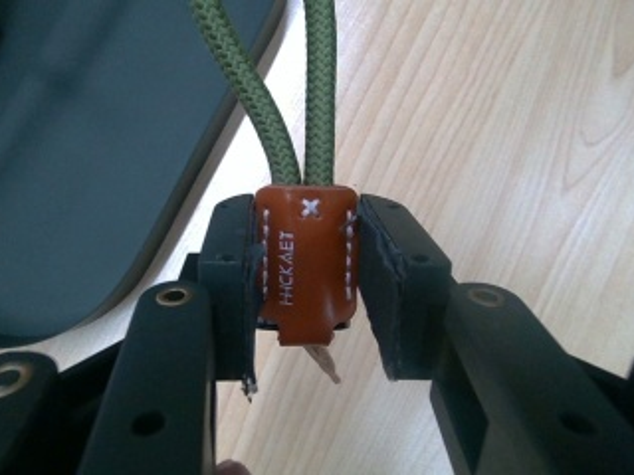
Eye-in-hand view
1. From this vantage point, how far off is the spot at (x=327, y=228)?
approx. 9.8 centimetres
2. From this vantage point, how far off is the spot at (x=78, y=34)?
approx. 22.9 centimetres
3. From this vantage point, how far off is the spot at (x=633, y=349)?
approx. 24.2 centimetres
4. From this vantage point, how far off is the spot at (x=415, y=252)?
approx. 8.4 centimetres
